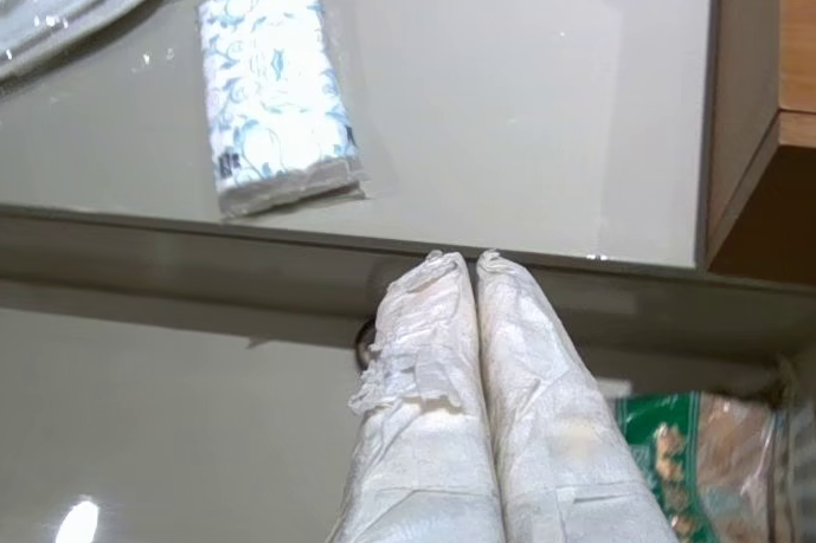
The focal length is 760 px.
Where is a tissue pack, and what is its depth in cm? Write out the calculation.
Position in the image: (277, 92)
Edge pixels: (205, 111), (338, 80)
Apparent size = sqrt((338 - 205)^2 + (111 - 80)^2) = 137 px
Real size: about 9.8 cm
Distance = focal length * real size / apparent size = 760 * 9.8 / 137 = 54.4 cm
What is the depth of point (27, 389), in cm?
74.7
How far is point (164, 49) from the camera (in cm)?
61.4
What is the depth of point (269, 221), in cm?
54.2
